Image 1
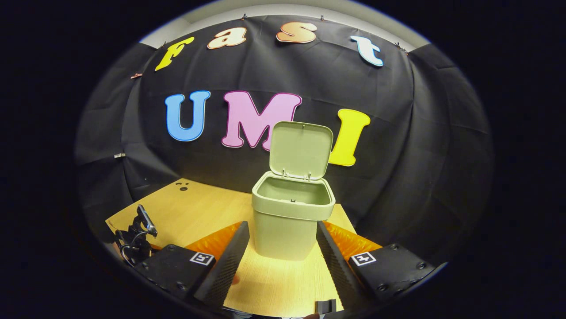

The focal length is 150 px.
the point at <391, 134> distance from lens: 53.9 centimeters.
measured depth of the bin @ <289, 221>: 30.4 centimeters.
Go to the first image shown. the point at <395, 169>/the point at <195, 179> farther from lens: The point at <195, 179>.
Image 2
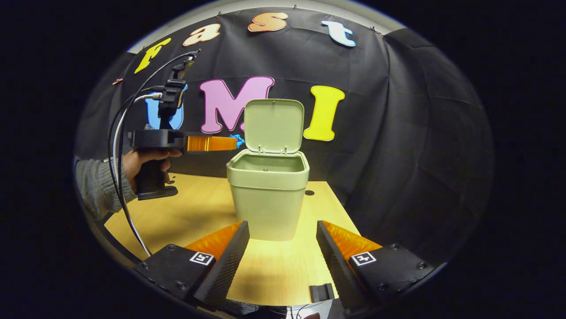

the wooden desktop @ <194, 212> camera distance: 49.1 centimeters.
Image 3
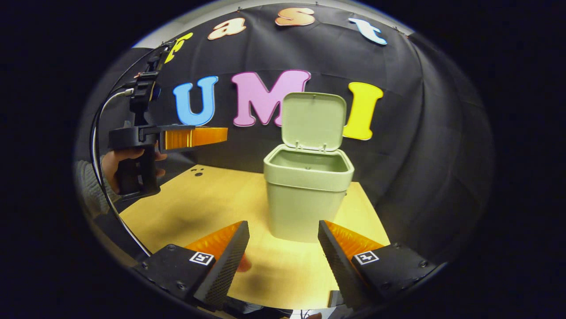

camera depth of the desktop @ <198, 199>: 56.3 centimeters.
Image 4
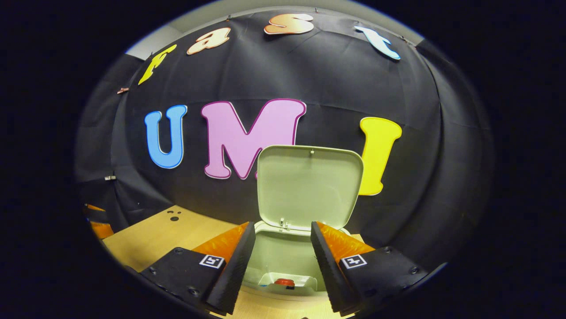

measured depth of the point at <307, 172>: 24.2 centimeters.
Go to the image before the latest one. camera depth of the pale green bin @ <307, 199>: 30.3 centimeters.
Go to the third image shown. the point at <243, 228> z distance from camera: 12.1 centimeters.
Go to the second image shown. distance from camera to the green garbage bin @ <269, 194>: 32.6 centimeters.
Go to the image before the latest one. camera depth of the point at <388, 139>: 54.4 centimeters.
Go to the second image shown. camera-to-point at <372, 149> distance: 66.7 centimeters.
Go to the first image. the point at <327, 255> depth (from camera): 9.1 centimeters.
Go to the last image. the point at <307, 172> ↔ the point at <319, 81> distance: 31.9 centimeters.
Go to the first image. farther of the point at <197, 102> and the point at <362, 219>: The point at <362, 219>.
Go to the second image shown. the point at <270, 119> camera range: 43.8 centimeters.
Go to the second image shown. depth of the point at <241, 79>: 50.5 centimeters.
